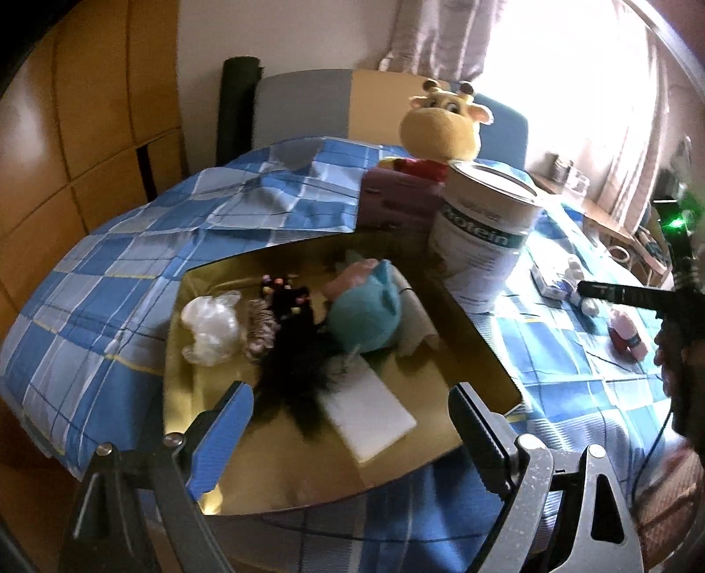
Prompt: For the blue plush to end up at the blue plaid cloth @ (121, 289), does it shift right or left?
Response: Left.

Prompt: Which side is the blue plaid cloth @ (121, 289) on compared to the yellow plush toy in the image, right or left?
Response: Left.

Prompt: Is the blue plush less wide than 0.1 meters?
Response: Yes.

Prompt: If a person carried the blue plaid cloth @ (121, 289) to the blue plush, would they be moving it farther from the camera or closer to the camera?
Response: Closer.

